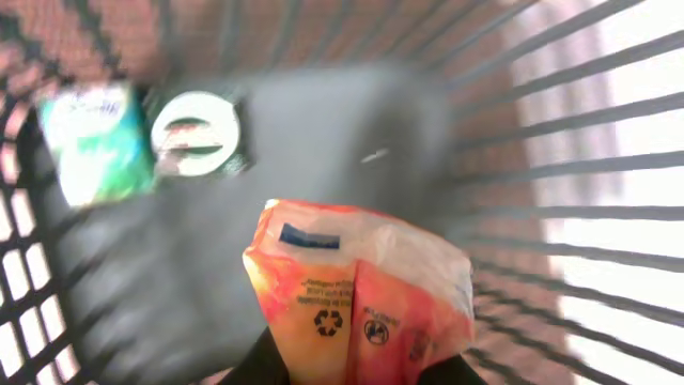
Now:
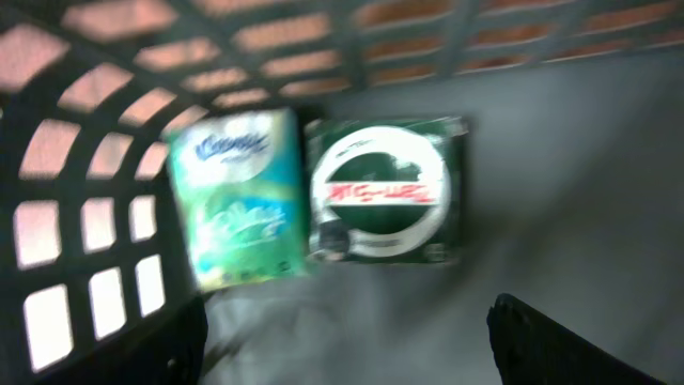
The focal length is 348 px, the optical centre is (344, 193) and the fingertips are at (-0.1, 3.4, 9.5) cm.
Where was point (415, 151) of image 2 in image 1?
[218, 109]
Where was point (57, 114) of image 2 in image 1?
out of view
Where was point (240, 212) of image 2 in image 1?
[102, 149]
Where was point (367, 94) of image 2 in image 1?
[183, 76]
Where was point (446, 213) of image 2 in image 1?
[238, 144]
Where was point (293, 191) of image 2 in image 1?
[139, 136]
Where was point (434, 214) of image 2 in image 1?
[229, 146]
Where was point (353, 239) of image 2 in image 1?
[181, 164]
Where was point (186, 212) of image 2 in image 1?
[58, 153]
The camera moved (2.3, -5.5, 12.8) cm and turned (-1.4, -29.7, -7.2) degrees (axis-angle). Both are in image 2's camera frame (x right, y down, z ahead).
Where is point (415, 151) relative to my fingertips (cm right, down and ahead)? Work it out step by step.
Same point in image 1: (218, 109)
Lens distortion: small
Without the rotation = (218, 109) rotated by (1.4, 29.7, 7.2) degrees = (415, 100)
Parallax in y = 100 - 151 = -51 px
Pixels from centre = 100 - 193 = -93 px
Depth = (focal length * move down - pixels from centre * move ahead) / parallax = (348 * (-5.5) - (-93) * 12.8) / (-51) = (-1914 - (-1190.4)) / (-51) = -723.6 / (-51) = 14.2 cm
Right of the camera = (x - centre x) * depth / focal length = (415 - 344) * 14.2 / 348 = 2.9 cm
Down from the camera = (y - centre y) * depth / focal length = (151 - 193) * 14.2 / 348 = -1.7 cm
From the fingertips = (right, down, depth) - fingertips = (2.9, -1.7, 14.2) - (-0.1, 3.4, 9.5) = (3.0, -5.1, 4.7) cm
Between the fingers? no
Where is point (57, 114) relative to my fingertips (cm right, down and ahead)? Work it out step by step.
Same point in image 1: out of view, so can't triangulate
Estimated depth ~ 11.1 cm
Right of the camera = (x - centre x) * depth / focal length = (57 - 344) * 11.1 / 348 = -9.2 cm
Down from the camera = (y - centre y) * depth / focal length = (114 - 193) * 11.1 / 348 = -2.5 cm
From the fingertips = (right, down, depth) - fingertips = (-9.2, -2.5, 11.1) - (-0.1, 3.4, 9.5) = (-9.1, -5.9, 1.6) cm
Between the fingers? no
